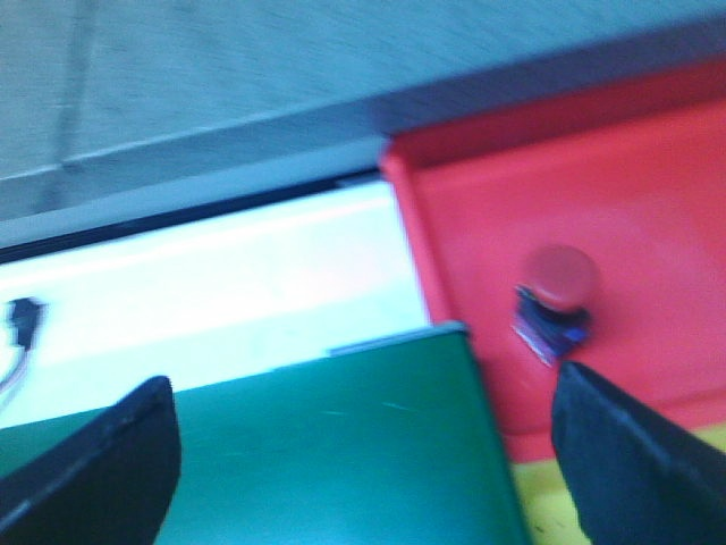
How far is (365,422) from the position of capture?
0.281 metres

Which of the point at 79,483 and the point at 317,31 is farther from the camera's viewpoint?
the point at 317,31

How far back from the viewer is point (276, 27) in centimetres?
42.8

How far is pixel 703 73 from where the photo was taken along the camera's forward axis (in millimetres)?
414

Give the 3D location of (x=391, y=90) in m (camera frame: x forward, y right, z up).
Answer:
(0.374, 0.022, 0.113)

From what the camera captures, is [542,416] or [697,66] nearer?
[542,416]

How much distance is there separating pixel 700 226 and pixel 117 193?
0.415 metres

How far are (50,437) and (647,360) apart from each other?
344 millimetres

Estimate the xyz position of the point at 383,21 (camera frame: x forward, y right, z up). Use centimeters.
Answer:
(41.5, 1.8, 17.6)

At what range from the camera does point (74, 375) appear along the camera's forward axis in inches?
15.66

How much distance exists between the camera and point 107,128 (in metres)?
0.390

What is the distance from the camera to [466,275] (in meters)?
0.396

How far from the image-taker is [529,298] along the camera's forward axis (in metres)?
0.322

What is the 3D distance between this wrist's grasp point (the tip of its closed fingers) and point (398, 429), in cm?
16.9

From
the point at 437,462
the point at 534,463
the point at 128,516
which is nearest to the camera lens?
the point at 128,516

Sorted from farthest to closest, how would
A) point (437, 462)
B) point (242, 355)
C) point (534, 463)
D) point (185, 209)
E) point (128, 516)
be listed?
point (185, 209) > point (242, 355) > point (534, 463) > point (437, 462) > point (128, 516)

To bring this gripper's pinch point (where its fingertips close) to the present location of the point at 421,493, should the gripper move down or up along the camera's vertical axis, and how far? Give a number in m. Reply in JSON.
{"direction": "down", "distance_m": 0.076}

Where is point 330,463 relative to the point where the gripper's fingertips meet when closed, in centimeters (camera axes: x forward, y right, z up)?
(15.6, -1.7, -6.7)

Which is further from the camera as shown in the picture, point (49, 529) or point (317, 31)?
point (317, 31)

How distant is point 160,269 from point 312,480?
9.24 inches

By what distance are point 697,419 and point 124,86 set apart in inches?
16.72

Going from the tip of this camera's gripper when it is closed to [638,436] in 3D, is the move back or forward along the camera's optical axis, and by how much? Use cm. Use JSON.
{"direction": "back", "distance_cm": 3.3}

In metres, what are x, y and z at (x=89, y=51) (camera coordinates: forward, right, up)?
(0.443, -0.212, 0.163)

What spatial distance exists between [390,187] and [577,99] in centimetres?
15.5

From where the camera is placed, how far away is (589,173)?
0.429 metres

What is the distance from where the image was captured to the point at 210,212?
18.44 inches

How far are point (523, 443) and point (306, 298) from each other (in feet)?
0.585
